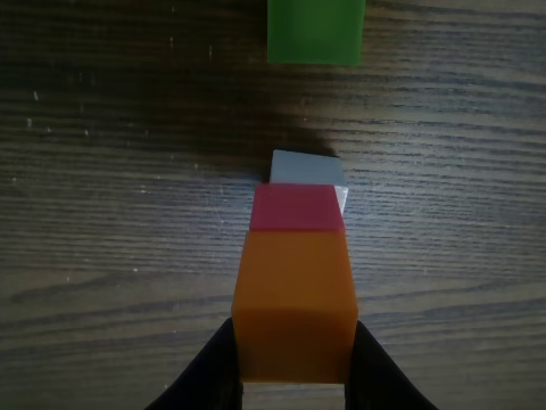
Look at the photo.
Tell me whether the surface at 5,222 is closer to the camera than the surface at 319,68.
No
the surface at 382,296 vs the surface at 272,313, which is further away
surface at 382,296
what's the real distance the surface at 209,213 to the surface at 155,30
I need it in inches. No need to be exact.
3
